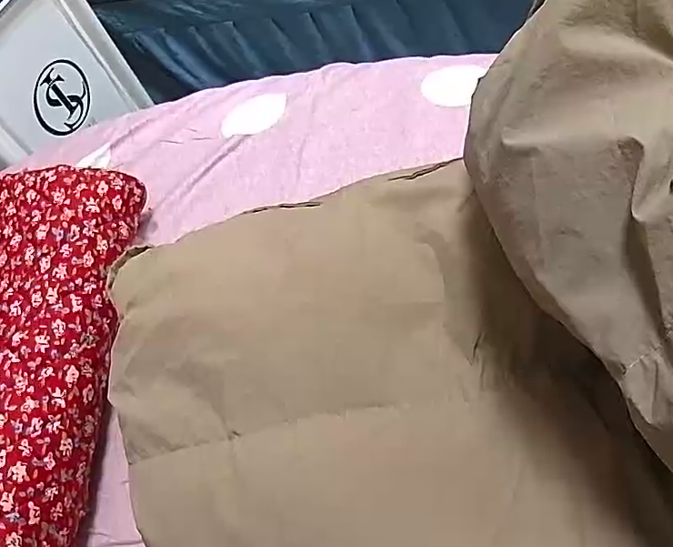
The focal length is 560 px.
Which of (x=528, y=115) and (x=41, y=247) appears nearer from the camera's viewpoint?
(x=528, y=115)

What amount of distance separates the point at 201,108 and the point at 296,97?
11.0 cm

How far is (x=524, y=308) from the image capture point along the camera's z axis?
242 millimetres

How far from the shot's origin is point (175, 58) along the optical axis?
53.47 inches

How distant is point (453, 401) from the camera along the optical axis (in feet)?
0.775

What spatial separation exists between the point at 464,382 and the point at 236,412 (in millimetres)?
111

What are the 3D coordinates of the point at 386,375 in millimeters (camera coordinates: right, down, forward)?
(22, 46, 250)

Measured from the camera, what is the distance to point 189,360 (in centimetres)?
28.3

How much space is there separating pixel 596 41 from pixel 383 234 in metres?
0.145

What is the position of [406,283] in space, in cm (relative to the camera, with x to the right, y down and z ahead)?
(3.4, 0.5, 26.8)

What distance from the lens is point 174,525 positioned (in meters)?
0.254

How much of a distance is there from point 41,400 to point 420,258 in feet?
0.909

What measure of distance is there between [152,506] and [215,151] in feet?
1.217

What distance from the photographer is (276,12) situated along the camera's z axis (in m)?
1.160

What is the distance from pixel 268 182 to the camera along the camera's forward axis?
19.66 inches

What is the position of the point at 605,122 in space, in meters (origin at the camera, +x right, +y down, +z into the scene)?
(0.088, -0.056, 0.170)

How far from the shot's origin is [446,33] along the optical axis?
1.075 m

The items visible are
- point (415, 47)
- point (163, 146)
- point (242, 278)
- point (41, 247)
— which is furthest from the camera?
point (415, 47)

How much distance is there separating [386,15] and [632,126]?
104.6 centimetres

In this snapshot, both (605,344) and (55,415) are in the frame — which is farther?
(55,415)

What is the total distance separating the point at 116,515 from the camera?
14.45 inches

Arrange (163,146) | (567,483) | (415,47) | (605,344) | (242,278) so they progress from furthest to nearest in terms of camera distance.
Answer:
(415,47), (163,146), (242,278), (567,483), (605,344)

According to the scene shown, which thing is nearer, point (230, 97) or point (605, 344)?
point (605, 344)
